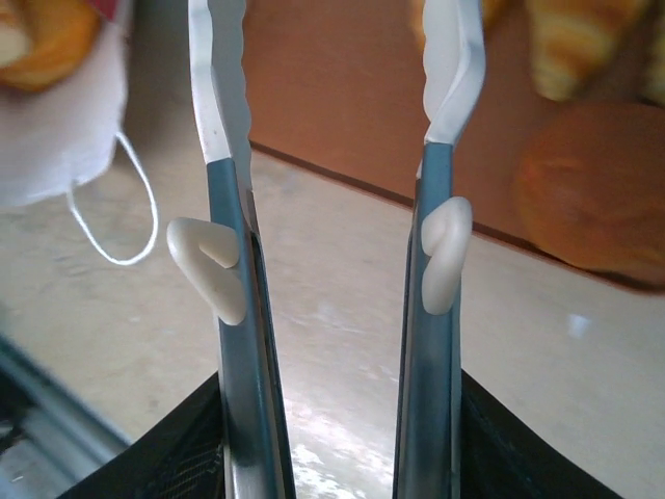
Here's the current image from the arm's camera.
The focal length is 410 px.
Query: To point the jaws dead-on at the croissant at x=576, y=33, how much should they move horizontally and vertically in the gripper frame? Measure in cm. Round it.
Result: Right: 14 cm, up: 7 cm.
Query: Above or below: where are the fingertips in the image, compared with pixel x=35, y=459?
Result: Above.
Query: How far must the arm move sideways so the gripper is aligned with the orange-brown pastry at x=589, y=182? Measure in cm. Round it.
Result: Right: 13 cm.
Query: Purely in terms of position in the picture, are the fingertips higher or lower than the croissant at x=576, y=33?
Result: Lower.
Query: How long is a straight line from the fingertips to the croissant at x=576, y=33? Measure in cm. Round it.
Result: 25 cm.
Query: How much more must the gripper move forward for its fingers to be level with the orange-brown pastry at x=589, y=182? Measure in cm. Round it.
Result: 13 cm.
